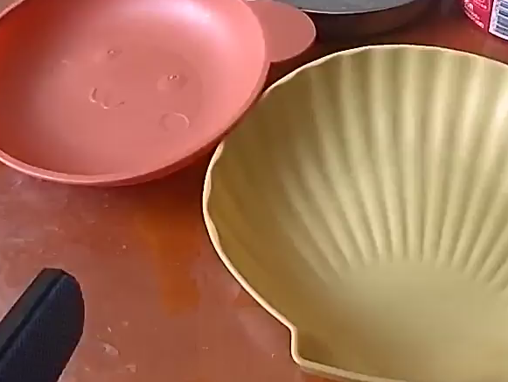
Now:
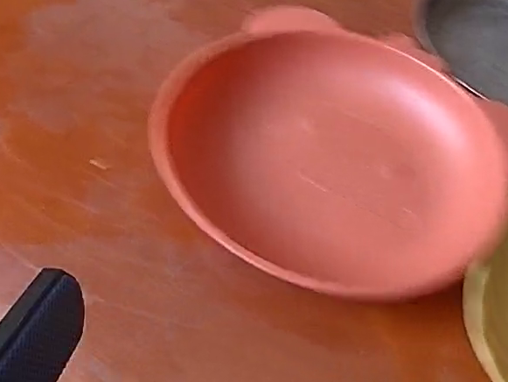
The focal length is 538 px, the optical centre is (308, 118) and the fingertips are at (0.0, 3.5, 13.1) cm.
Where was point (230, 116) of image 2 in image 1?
[29, 61]
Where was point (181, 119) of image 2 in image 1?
out of view
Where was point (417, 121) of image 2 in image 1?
[193, 32]
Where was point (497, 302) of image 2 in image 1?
[250, 179]
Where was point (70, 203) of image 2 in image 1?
out of view
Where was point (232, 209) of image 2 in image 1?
[21, 134]
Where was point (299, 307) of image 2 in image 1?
[75, 209]
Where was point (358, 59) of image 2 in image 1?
out of view
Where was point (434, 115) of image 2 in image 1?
[208, 23]
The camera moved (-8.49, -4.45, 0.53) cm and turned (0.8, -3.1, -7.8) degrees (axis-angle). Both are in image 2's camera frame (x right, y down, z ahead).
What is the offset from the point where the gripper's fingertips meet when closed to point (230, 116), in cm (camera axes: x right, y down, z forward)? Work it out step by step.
In image 1: (29, 61)
Lens distortion: too large to triangulate
Estimated depth ≈ 25.3 cm
Right of the camera = (x - centre x) * depth / focal length = (230 - 308) * 25.3 / 538 = -3.7 cm
Down from the camera = (y - centre y) * depth / focal length = (116 - 118) * 25.3 / 538 = -0.1 cm
Offset = (right, down, depth) - fingertips = (-3.7, -0.1, 25.3) - (0.0, 3.5, 13.1) = (-3.7, -3.6, 12.2) cm
Would closing now pinch that exact spot? no
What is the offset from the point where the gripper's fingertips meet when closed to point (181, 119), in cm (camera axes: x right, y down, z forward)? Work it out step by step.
In image 1: out of view, so can't triangulate
Estimated depth ≈ 23.3 cm
Right of the camera = (x - centre x) * depth / focal length = (181 - 308) * 23.3 / 538 = -5.5 cm
Down from the camera = (y - centre y) * depth / focal length = (119 - 118) * 23.3 / 538 = 0.0 cm
Offset = (right, down, depth) - fingertips = (-5.5, 0.0, 23.3) - (0.0, 3.5, 13.1) = (-5.5, -3.5, 10.2) cm
Would closing now pinch that exact spot? no
